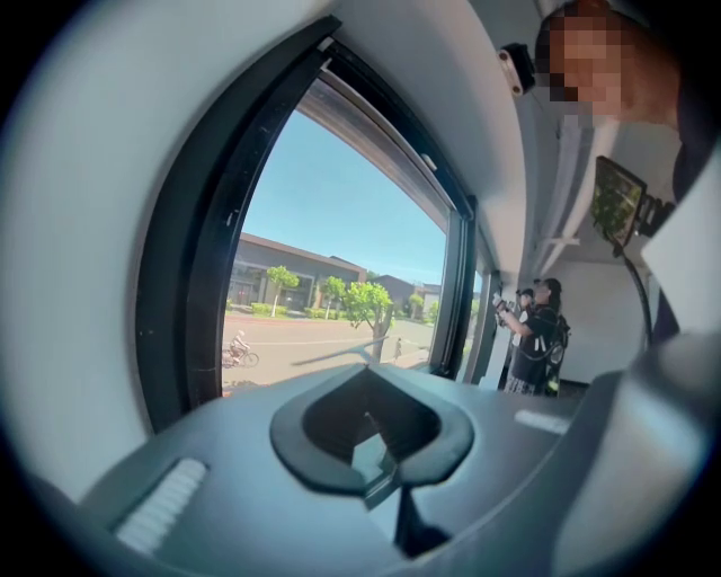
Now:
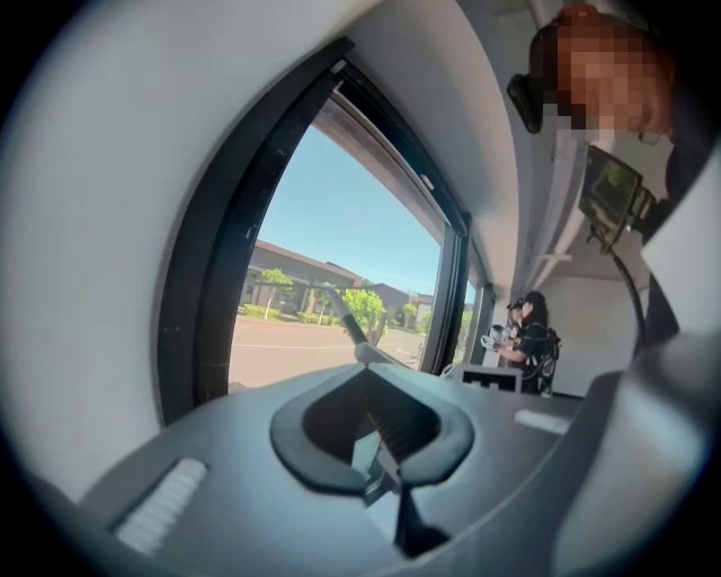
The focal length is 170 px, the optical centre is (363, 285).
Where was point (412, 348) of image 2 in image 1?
[421, 339]
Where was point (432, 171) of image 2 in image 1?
[433, 151]
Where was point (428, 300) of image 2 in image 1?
[435, 289]
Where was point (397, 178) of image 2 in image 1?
[396, 161]
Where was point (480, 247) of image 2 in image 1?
[486, 232]
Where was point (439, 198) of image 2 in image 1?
[443, 180]
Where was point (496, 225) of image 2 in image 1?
[502, 209]
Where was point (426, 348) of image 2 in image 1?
[435, 339]
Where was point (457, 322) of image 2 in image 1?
[467, 311]
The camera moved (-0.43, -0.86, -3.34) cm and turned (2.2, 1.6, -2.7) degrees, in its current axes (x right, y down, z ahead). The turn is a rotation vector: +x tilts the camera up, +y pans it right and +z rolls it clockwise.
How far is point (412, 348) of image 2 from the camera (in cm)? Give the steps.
Match in image 1: (421, 339)
Lens distortion: small
Without the rotation = (421, 339) rotated by (-2.2, -1.6, 2.7) degrees = (414, 348)
Parallax in x = 414 − 412 = 2 px, too small to triangulate
Depth ≈ 68.4 cm
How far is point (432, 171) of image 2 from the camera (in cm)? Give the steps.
Match in image 1: (433, 151)
Lens distortion: too large to triangulate
Depth ≈ 45.3 cm
